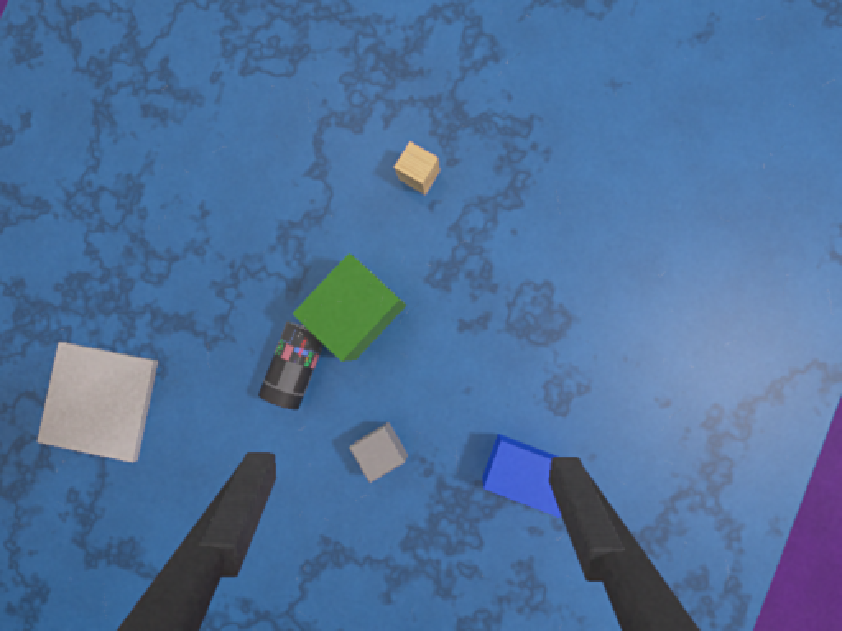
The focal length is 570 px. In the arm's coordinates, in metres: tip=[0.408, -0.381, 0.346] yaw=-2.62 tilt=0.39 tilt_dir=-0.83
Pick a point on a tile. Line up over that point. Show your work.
Tile: at (97, 401)
Going straight down, the gripper lands at: (447, 384)
Error right in the picture ≈ -0.283 m
Error up in the picture ≈ -0.019 m
Picture right, in the arm's axes = (cos(yaw), sin(yaw)) = (cos(-2.62), sin(-2.62)) = (-0.867, -0.498)
Picture up, in the arm's axes = (-sin(yaw), cos(yaw)) = (0.498, -0.867)
Move = error right · picture right + error up · picture up = -0.283 · (-0.867, -0.498) + (-0.019) · (0.498, -0.867) = (0.236, 0.157) m
New position = tip + move = (0.408, -0.381) + (0.236, 0.157) = (0.644, -0.224) m
Distance to move = √(0.236² + 0.157²) = 0.283 m
Lined up already (within 0.02 m)? 0.283 ≥ 0.02, so no
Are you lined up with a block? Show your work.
Block: at (520, 474)
Going straight down, the gripper lands at: (447, 384)
Error right in the picture ≈ 0.054 m
Error up in the picture ≈ -0.060 m
Picture right, in the arm's axes = (cos(yaw), sin(yaw)) = (cos(-2.62), sin(-2.62)) = (-0.867, -0.498)
Picture up, in the arm's axes = (-sin(yaw), cos(yaw)) = (0.498, -0.867)
Move = error right · picture right + error up · picture up = 0.054 · (-0.867, -0.498) + (-0.060) · (0.498, -0.867) = (-0.077, 0.025) m
New position = tip + move = (0.408, -0.381) + (-0.077, 0.025) = (0.331, -0.356) m
Distance to move = √((-0.077)² + 0.025²) = 0.081 m
Lined up (within 0.02 m)? 0.081 ≥ 0.02, so no
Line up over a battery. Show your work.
Battery: at (291, 367)
Going straight down, the gripper lands at: (447, 384)
Error right in the picture ≈ -0.116 m
Error up in the picture ≈ 0.013 m
Picture right, in the arm's axes = (cos(yaw), sin(yaw)) = (cos(-2.62), sin(-2.62)) = (-0.867, -0.498)
Picture up, in the arm's axes = (-sin(yaw), cos(yaw)) = (0.498, -0.867)
Move = error right · picture right + error up · picture up = -0.116 · (-0.867, -0.498) + 0.013 · (0.498, -0.867) = (0.107, 0.046) m
New position = tip + move = (0.408, -0.381) + (0.107, 0.046) = (0.515, -0.335) m
Distance to move = √(0.107² + 0.046²) = 0.116 m
Lined up already (within 0.02 m)? 0.116 ≥ 0.02, so no
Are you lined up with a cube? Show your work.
Cube: at (379, 452)
Going straight down, the gripper lands at: (447, 384)
Error right in the picture ≈ -0.049 m
Error up in the picture ≈ -0.049 m
Picture right, in the arm's axes = (cos(yaw), sin(yaw)) = (cos(-2.62), sin(-2.62)) = (-0.867, -0.498)
Picture up, in the arm's axes = (-sin(yaw), cos(yaw)) = (0.498, -0.867)
Move = error right · picture right + error up · picture up = -0.049 · (-0.867, -0.498) + (-0.049) · (0.498, -0.867) = (0.018, 0.067) m
New position = tip + move = (0.408, -0.381) + (0.018, 0.067) = (0.426, -0.314) m
Distance to move = √(0.018² + 0.067²) = 0.069 m
Lined up (within 0.02 m)? 0.069 ≥ 0.02, so no
